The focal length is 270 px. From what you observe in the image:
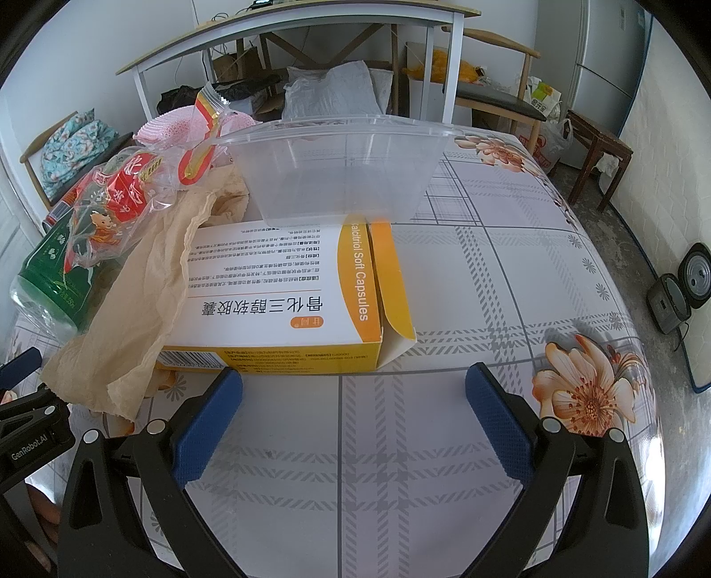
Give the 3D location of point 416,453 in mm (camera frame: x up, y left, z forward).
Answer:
(-67, -26, 98)

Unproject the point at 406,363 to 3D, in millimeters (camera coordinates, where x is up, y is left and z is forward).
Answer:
(-32, -25, 122)

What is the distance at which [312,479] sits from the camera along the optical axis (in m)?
0.092

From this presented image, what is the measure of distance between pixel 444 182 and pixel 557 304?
5.26 inches

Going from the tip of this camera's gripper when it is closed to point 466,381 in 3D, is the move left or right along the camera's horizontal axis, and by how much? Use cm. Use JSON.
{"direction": "right", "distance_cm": 5.0}

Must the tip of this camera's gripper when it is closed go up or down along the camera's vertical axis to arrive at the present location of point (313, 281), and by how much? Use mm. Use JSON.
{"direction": "up", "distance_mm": 41}

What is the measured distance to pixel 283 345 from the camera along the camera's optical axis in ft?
0.302

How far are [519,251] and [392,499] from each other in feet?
0.547

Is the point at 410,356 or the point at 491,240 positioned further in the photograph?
the point at 491,240

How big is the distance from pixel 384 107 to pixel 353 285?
139.3 centimetres

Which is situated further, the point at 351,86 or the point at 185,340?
the point at 351,86

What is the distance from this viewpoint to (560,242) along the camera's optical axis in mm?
168

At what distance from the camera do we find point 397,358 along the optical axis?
0.405ft

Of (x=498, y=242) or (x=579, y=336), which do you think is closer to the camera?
(x=579, y=336)

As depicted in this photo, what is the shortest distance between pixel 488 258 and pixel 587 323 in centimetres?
8.3

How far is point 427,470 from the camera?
0.305 feet

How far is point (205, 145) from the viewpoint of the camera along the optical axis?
4.82 inches

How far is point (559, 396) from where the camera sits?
4.10 inches

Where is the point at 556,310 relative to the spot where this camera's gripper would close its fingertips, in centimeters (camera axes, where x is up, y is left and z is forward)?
(2.6, -12.4, 0.5)

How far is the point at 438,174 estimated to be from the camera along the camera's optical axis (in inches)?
8.52

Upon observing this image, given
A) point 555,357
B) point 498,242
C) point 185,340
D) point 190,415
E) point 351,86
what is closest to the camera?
point 190,415

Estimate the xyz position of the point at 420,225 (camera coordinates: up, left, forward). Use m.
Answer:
(0.045, -0.045, 0.177)

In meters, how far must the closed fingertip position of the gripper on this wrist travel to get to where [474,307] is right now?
0.071

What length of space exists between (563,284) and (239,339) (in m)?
0.192

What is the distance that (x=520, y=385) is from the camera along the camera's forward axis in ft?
0.364

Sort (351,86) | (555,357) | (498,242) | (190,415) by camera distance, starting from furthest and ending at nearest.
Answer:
(351,86) > (498,242) > (555,357) > (190,415)

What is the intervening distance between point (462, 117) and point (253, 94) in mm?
1110
